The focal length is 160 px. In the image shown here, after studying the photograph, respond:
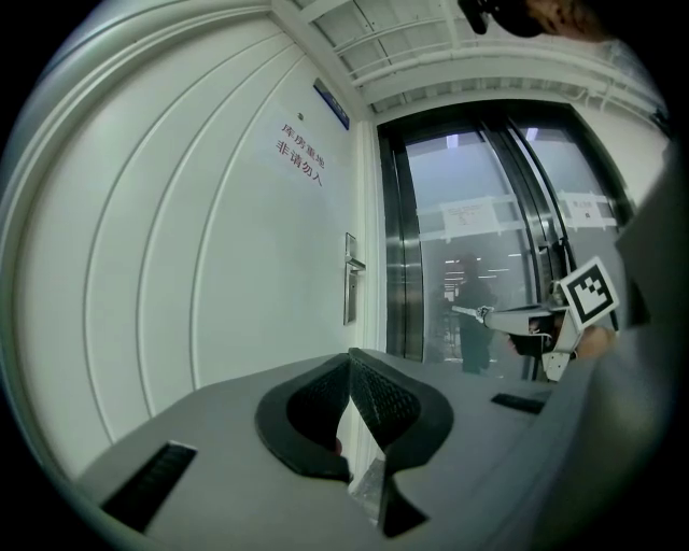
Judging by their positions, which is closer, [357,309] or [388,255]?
[357,309]

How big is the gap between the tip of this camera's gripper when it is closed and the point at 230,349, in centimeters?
24.9

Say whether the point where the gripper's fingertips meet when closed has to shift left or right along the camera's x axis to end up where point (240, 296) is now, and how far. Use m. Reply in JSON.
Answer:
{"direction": "left", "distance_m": 0.194}

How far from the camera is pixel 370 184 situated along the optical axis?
0.738 m

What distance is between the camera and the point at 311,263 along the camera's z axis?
43.1 centimetres

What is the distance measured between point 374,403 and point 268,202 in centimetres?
37.9

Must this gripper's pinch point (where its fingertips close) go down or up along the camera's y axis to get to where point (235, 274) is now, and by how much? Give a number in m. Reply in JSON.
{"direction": "up", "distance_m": 0.055}

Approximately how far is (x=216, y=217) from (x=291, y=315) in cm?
25.2

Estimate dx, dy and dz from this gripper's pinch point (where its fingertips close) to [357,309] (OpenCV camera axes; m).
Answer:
(0.043, 0.077, 0.505)

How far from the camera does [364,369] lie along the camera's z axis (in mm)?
85

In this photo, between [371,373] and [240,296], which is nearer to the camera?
[371,373]

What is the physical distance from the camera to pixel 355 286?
61.5cm

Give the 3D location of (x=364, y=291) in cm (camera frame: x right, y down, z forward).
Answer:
(7.8, 6.1, 63.4)

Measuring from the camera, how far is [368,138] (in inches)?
31.16

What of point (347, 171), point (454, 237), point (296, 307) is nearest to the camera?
point (296, 307)

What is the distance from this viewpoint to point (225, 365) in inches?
8.58

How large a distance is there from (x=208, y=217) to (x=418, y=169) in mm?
1304

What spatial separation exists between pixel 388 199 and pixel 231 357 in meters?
1.100

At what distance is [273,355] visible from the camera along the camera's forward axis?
306mm

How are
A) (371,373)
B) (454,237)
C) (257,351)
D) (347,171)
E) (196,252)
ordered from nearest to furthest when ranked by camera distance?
1. (371,373)
2. (196,252)
3. (257,351)
4. (347,171)
5. (454,237)

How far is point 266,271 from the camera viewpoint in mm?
311

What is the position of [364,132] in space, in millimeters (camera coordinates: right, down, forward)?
(119, -859, 782)

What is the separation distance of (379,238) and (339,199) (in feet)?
0.885

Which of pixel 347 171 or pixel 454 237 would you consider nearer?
pixel 347 171

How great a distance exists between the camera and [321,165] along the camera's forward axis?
47.7cm

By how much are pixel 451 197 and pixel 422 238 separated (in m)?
0.343

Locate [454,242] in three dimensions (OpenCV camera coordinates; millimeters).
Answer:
(651, -196, 840)
